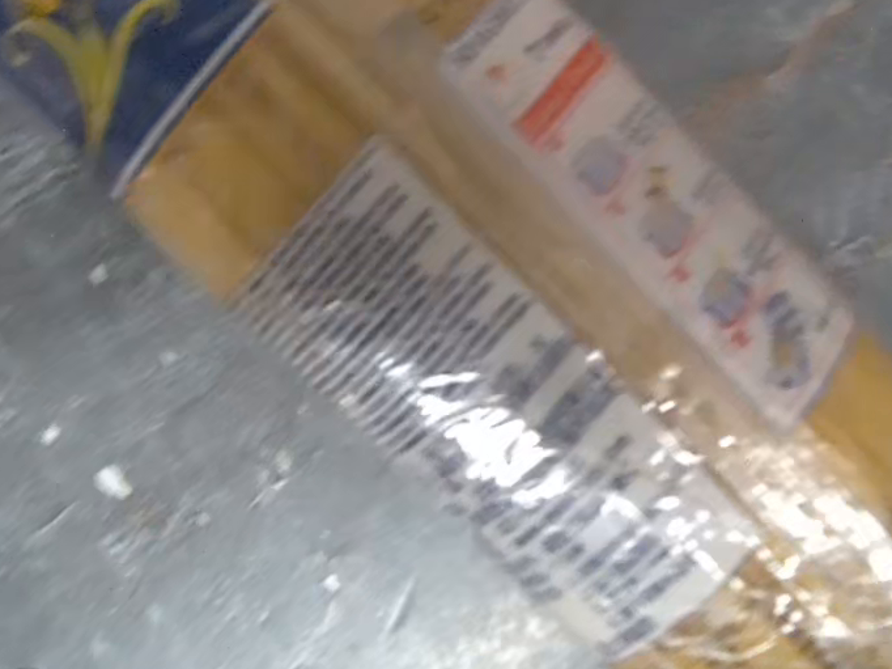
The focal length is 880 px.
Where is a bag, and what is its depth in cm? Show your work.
Location: (470, 191)
Edges: (405, 466), (718, 167)
Span in pixels = sqrt((718 - 405)**2 + (466 - 167)**2) = 433 px
True span ~ 7.1 cm
Distance = focal length * true span / span in pixels = 880 * 7.1 / 433 = 14.4 cm
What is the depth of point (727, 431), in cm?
14.5
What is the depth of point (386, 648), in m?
0.176
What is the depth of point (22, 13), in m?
0.138
